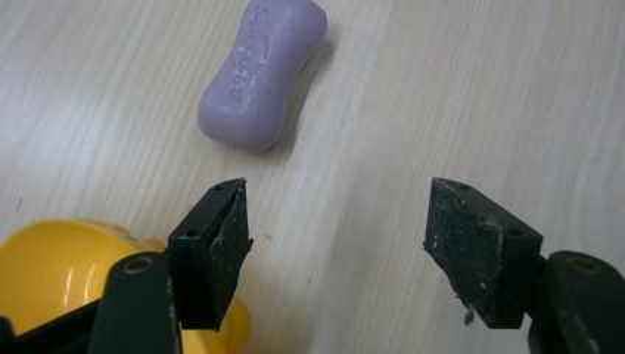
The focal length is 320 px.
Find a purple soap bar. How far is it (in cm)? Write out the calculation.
Pixel: (263, 71)
Edge pixels: (228, 54), (293, 84)
Size in pixels = sqrt((293 - 228)^2 + (84 - 54)^2) = 72 px
Physical size ≈ 3.8 cm
Depth = focal length * physical size / size in pixels = 320 * 3.8 / 72 = 16.9 cm
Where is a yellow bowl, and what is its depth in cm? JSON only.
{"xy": [56, 269], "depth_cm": 15.8}
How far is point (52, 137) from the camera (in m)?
0.227
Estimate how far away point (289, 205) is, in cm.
17.8
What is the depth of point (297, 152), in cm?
18.5
